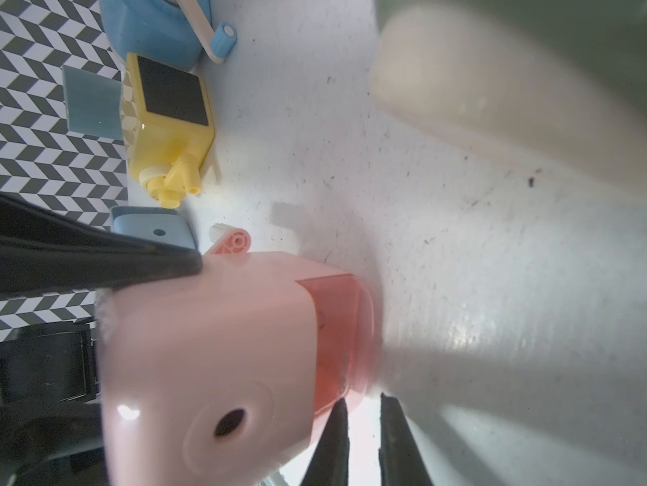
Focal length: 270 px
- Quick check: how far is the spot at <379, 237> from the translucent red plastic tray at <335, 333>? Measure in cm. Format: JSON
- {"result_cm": 4}
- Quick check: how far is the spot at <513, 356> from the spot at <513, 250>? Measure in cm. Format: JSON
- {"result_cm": 3}
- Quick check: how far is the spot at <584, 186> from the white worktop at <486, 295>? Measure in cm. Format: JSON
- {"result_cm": 3}
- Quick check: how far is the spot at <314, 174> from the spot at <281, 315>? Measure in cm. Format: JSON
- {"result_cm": 7}
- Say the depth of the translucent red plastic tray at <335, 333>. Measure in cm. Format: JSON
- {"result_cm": 10}
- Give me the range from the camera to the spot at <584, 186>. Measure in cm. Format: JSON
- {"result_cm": 6}
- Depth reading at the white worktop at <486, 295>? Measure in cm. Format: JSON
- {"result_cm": 7}
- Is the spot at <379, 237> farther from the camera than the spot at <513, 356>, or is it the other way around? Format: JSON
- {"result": "spot at <379, 237>"}
